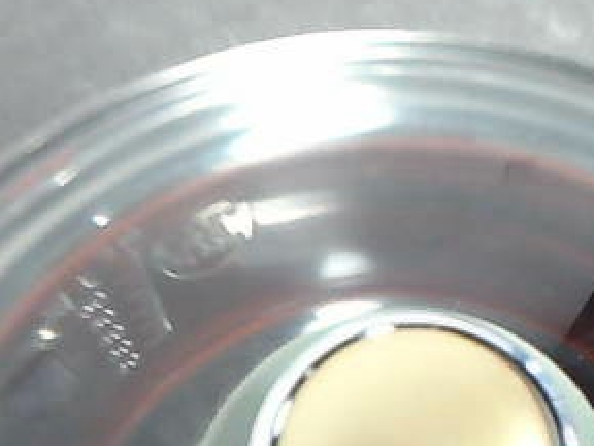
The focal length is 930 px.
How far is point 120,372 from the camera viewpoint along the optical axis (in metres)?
0.241

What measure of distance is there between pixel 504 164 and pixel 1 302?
121mm

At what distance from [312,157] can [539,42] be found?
0.692ft

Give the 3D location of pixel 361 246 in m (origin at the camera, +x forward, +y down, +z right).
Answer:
(0.243, 0.006, 0.017)

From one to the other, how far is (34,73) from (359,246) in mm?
224

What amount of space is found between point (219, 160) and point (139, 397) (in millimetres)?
64

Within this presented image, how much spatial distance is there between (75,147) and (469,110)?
9.3 centimetres

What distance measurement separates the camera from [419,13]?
16.59 inches

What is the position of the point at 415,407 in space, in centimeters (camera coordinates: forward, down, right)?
(13.4, 2.7, 1.7)

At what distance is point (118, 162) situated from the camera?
0.229 metres

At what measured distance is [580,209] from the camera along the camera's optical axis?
0.227 m

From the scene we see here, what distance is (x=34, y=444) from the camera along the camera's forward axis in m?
0.228

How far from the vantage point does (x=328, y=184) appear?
0.779 ft

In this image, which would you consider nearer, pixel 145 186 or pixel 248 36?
pixel 145 186

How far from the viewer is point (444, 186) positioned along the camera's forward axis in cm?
23.5

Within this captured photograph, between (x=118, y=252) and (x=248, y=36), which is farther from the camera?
(x=248, y=36)

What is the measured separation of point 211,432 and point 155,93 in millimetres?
103

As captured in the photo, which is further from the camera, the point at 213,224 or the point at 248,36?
the point at 248,36

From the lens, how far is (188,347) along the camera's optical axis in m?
0.246

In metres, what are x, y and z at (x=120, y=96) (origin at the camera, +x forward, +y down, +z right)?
(0.235, -0.030, -0.041)

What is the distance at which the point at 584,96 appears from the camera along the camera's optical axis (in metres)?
0.226
